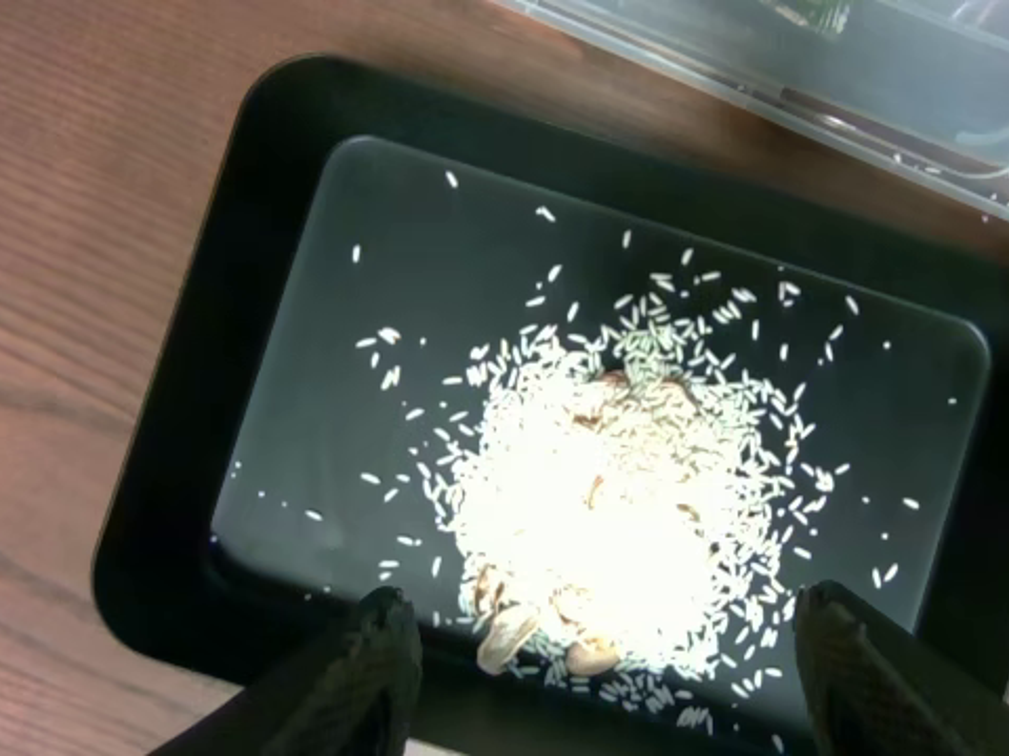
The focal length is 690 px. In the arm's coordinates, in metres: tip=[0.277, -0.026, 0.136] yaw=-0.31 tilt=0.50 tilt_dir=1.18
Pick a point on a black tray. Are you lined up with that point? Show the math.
Black tray: pixel (946, 410)
Where the gripper would land: (579, 495)
Error right in the image ≈ 0.130 m
Error up in the image ≈ 0.030 m
Image right, in the arm's axes = (cos(yaw), sin(yaw)) = (cos(-0.31), sin(-0.31)) = (0.952, -0.305)
Image up, in the arm's axes = (-sin(yaw), cos(yaw)) = (0.305, 0.952)
Move = error right × image right + error up × image up = 0.130 × (0.952, -0.305) + 0.030 × (0.305, 0.952) = (0.133, -0.011) m
New position = tip + move = (0.277, -0.026) + (0.133, -0.011) = (0.410, -0.037) m
Length of the move = √(0.133² + (-0.011)²) = 0.133 m
Lined up (within 0.02 m)? 0.133 ≥ 0.02, so no
